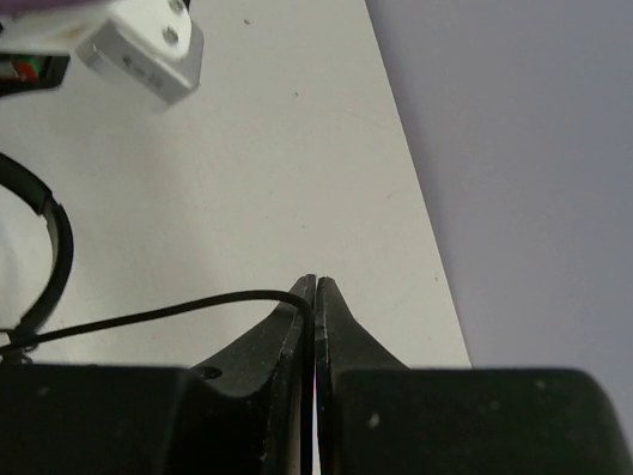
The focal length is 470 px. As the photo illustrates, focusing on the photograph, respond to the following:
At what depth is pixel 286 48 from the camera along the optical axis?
538 mm

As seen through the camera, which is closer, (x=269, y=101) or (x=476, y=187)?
(x=269, y=101)

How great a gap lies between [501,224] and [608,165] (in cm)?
14.1

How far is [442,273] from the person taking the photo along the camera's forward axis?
25.39 inches

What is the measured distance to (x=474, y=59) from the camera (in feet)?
1.811

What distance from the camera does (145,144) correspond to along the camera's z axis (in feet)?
1.382

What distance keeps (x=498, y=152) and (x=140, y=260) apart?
418 mm

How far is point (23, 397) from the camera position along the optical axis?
1.31 inches

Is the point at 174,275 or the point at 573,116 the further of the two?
the point at 573,116

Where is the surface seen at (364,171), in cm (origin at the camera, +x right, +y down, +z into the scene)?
(6.0, -8.2, 58.2)

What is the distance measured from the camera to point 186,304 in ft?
1.374

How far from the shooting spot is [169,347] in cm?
40.5

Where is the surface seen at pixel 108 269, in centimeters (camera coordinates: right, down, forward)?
(-16.9, 2.6, 38.5)

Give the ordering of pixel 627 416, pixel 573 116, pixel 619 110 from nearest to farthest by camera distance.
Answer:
pixel 619 110 < pixel 573 116 < pixel 627 416

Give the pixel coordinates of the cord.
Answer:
(166, 311)

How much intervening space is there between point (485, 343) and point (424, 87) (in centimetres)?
35.8

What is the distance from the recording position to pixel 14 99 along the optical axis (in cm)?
36.4

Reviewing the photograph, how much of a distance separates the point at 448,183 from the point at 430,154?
0.047m
